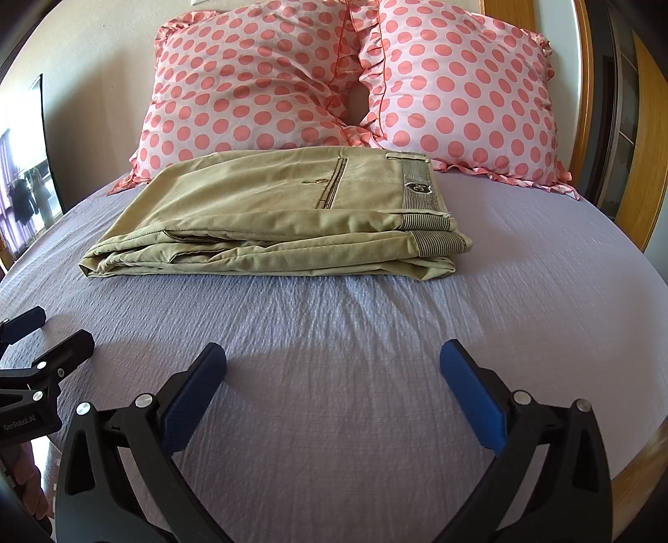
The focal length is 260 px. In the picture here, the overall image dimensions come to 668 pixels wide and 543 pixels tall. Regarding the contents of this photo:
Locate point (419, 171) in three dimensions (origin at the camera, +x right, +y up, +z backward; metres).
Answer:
(0.091, 0.107, -0.248)

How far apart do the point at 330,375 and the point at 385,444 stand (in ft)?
0.130

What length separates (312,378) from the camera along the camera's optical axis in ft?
0.355

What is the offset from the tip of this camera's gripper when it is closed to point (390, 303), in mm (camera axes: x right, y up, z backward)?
(31, 19, -14)

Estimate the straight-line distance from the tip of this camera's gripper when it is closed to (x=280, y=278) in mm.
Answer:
57

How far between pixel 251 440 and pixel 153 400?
1.70 inches

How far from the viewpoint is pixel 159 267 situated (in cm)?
15.2

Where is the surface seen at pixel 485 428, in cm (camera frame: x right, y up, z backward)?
(4.9, -5.1, -6.2)

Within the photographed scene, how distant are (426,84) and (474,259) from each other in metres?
0.310

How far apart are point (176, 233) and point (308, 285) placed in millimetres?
95

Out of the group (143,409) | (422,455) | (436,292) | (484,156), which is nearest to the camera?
(143,409)

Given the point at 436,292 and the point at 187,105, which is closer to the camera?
the point at 436,292

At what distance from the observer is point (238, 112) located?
34.6 cm

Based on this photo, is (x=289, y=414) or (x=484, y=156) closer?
(x=289, y=414)

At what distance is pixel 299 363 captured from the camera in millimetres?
114

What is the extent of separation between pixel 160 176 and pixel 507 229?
397 mm

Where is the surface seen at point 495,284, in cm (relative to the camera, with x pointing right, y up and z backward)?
(11.2, -0.8, -15.3)

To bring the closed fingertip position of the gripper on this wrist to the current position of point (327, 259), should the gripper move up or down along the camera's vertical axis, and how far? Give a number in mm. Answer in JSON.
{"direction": "up", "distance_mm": 44}

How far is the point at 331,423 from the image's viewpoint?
9.2 cm

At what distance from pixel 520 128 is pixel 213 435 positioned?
20.00 inches

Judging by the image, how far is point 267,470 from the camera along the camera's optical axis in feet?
0.245

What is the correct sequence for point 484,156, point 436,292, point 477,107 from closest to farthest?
point 436,292, point 477,107, point 484,156

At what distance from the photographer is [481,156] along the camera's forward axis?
1.085 feet

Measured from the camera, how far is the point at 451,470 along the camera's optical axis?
0.233ft

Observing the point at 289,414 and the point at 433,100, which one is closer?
the point at 289,414

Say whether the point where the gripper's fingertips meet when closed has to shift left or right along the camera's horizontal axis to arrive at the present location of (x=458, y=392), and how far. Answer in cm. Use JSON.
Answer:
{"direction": "right", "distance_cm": 4.9}

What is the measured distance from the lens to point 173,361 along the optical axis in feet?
0.361
